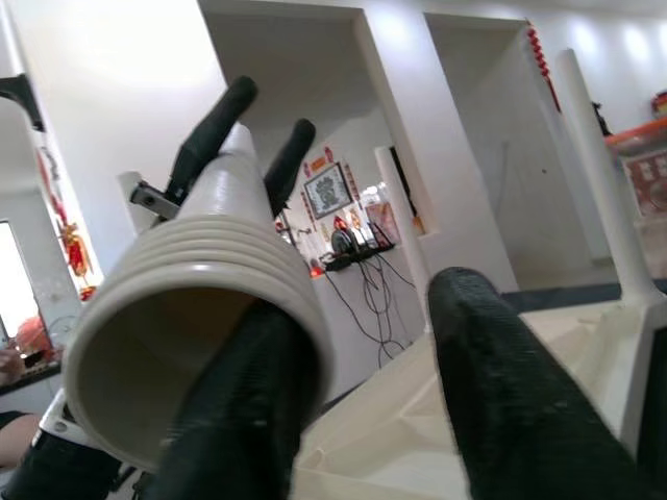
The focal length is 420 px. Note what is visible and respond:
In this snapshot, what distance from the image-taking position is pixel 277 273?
0.079 meters

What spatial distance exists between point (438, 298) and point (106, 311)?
64 mm

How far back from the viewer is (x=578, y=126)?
0.582 meters

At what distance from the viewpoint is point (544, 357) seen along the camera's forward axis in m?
0.068

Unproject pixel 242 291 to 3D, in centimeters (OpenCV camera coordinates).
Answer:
(-1.6, 0.8, 7.5)

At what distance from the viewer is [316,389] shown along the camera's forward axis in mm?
82

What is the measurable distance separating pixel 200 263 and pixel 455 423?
55 millimetres

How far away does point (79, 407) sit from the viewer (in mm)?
81

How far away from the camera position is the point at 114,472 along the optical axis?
29.0 cm

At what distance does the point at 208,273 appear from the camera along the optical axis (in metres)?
0.074

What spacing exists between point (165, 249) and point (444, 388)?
0.061m

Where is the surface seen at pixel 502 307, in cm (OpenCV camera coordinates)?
(3.1, 1.2, 7.7)

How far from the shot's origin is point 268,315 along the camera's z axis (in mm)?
75

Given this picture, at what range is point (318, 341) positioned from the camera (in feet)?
0.253

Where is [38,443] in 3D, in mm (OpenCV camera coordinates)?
(-194, 132, 279)

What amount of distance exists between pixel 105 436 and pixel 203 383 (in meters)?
0.033

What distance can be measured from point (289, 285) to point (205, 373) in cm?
2.1
